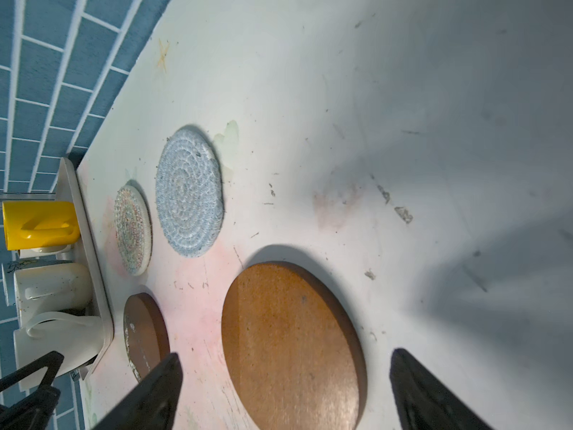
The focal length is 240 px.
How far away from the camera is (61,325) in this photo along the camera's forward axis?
1.193ft

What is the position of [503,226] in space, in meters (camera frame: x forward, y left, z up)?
(0.091, -0.080, -0.004)

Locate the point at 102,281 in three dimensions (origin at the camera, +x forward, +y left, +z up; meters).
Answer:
(0.411, 0.318, -0.108)

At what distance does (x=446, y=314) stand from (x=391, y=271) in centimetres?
2.6

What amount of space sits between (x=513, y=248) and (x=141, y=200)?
319 millimetres

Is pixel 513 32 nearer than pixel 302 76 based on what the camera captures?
Yes

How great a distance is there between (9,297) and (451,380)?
2.278ft

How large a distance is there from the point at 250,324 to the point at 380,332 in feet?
0.282

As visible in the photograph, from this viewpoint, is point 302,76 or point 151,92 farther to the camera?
point 151,92

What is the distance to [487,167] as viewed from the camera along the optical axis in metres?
0.093

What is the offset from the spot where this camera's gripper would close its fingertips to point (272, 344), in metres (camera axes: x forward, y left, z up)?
(0.061, 0.007, -0.024)

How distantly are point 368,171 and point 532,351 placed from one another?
88 millimetres

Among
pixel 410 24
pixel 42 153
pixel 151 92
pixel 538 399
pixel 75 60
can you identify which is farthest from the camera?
pixel 42 153

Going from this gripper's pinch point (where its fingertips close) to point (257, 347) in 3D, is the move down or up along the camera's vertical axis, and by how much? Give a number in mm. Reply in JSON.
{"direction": "down", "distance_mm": 30}

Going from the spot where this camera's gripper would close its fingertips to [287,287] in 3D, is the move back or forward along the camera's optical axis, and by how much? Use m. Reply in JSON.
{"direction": "forward", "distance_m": 0.050}

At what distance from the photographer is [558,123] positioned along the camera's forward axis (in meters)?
0.082

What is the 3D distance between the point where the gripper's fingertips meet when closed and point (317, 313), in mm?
43

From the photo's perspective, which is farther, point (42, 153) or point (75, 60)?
point (42, 153)

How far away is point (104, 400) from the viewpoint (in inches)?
17.73

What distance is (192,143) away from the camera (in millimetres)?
208

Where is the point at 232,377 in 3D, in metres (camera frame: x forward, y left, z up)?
(0.179, 0.041, -0.115)

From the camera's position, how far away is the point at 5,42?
0.271 metres

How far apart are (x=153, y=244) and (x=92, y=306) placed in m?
0.303

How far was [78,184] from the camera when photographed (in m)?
0.476

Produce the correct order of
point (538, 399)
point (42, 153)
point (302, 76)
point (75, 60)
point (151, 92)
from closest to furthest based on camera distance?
point (538, 399) → point (302, 76) → point (151, 92) → point (75, 60) → point (42, 153)

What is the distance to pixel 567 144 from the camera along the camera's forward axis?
8.1 centimetres

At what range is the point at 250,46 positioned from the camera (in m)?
0.170
